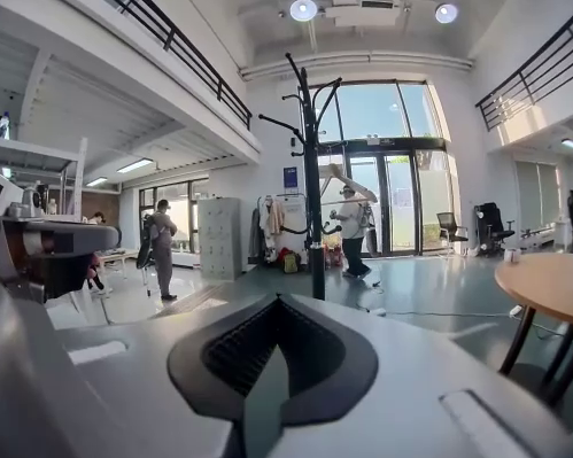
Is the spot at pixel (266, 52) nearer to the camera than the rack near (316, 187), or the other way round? The rack near (316, 187).
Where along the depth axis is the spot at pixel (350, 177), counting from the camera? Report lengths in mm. About 3728 mm.
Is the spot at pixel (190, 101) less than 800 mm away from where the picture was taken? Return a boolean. False
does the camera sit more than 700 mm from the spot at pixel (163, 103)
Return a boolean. True
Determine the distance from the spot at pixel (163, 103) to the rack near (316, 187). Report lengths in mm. About 1997 mm.
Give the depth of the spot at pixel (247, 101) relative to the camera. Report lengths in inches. About 149.7 in.
